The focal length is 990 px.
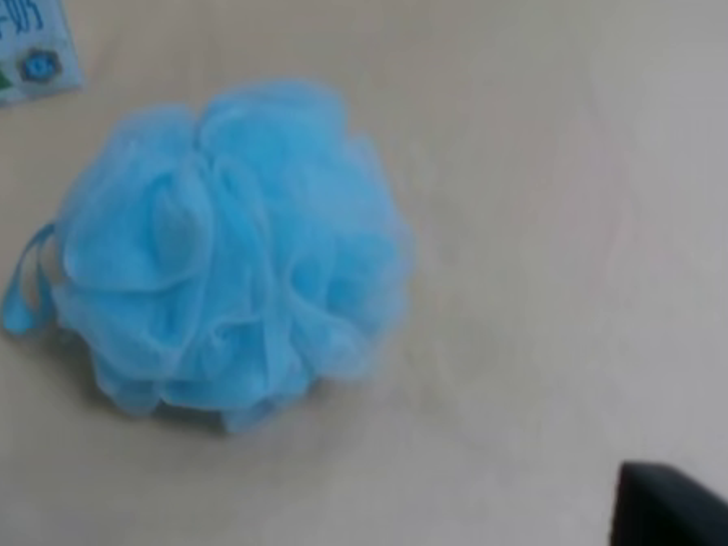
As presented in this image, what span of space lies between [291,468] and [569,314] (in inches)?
5.50

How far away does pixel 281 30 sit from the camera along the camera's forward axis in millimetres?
538

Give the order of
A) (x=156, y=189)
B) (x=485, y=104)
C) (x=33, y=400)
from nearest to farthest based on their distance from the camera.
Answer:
(x=156, y=189), (x=33, y=400), (x=485, y=104)

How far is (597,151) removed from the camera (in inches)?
19.29

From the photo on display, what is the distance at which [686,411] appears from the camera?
412 millimetres

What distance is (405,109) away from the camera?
50.6 centimetres

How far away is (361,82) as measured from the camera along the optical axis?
0.517 meters

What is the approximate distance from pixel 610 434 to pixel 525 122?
170 mm

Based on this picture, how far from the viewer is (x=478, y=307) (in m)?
0.441

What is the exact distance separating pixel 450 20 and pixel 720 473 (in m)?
0.275

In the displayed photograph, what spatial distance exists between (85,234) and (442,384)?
159mm

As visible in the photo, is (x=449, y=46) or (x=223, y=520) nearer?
(x=223, y=520)

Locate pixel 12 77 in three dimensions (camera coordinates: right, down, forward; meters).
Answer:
(-0.173, -0.096, 0.497)

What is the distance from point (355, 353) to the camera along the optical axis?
14.77 inches

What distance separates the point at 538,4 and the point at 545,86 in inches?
2.37

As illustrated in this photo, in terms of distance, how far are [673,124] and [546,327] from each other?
136 millimetres

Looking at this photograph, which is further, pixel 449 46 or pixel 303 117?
pixel 449 46

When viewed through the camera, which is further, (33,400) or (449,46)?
(449,46)

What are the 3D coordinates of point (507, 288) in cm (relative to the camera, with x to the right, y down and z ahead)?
(6.4, 0.7, 44.6)

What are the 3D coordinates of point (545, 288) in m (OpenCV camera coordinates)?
(0.081, 0.007, 0.446)

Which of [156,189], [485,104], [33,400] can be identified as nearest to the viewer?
[156,189]

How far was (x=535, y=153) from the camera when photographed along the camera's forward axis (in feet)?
1.606

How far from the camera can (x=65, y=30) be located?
0.488 meters
